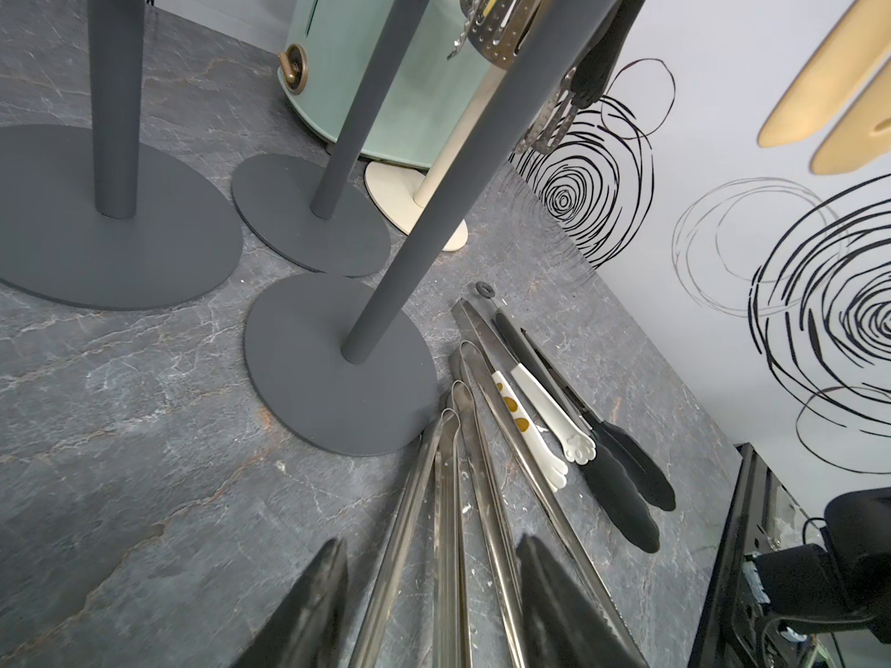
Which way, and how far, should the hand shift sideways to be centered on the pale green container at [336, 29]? 8.3 cm left.
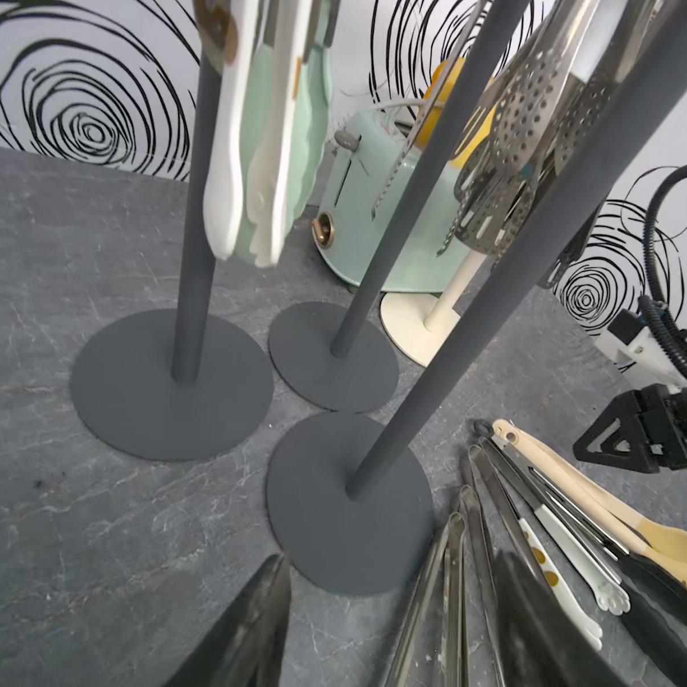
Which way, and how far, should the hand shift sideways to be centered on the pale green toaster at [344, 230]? 5.0 cm left.
